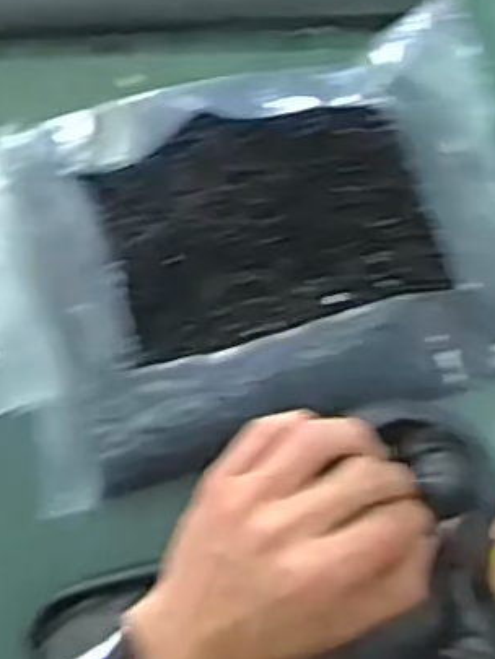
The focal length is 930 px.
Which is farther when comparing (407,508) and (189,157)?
(189,157)

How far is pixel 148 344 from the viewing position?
532mm

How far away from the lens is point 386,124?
51.8 centimetres

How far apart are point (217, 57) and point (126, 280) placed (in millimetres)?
160

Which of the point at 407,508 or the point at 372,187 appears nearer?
the point at 407,508

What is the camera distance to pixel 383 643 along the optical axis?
0.511 m

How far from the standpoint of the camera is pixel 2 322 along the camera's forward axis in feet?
1.707

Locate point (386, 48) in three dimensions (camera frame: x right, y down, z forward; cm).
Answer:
(8.1, -16.4, 52.9)

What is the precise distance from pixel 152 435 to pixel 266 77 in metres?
0.221

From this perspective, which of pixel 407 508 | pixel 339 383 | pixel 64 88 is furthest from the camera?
pixel 64 88

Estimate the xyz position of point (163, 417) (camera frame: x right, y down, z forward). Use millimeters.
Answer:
(-45, 47, 512)

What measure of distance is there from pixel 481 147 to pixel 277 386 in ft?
0.612

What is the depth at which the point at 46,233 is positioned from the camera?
0.529 metres

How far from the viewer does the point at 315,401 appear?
0.514 meters

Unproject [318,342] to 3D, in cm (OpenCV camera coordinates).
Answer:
(3.9, 0.7, 50.9)

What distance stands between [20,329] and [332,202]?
19.1cm

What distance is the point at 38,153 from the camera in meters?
0.539

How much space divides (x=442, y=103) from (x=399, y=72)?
3.1 centimetres

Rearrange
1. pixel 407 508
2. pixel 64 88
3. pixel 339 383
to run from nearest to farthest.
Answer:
pixel 407 508, pixel 339 383, pixel 64 88

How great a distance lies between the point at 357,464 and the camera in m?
0.400

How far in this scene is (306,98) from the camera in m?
0.521

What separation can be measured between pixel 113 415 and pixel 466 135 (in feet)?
0.853

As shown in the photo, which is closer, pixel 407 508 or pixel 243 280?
pixel 407 508
